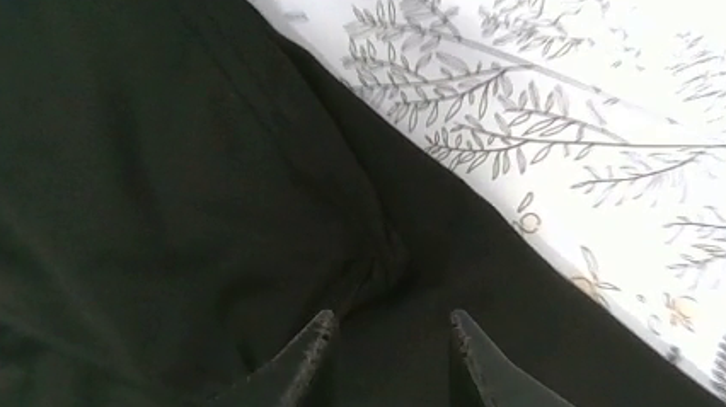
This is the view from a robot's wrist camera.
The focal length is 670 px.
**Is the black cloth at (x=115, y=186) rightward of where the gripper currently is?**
No

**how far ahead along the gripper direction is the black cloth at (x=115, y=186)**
Around 2.5 in

